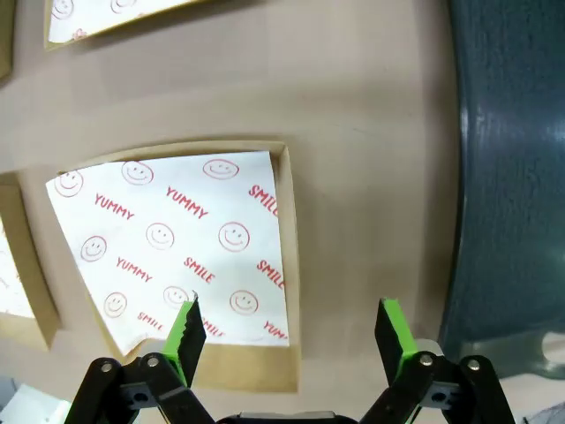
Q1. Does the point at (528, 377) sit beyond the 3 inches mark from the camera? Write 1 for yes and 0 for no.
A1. 1

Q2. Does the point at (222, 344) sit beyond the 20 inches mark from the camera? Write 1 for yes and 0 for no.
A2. 0

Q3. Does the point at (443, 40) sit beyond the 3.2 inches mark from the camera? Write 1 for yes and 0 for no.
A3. 1

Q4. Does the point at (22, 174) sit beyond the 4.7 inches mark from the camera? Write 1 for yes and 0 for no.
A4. 1

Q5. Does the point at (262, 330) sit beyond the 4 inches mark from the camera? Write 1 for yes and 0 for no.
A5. 1

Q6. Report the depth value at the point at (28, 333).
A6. 21.1 centimeters.

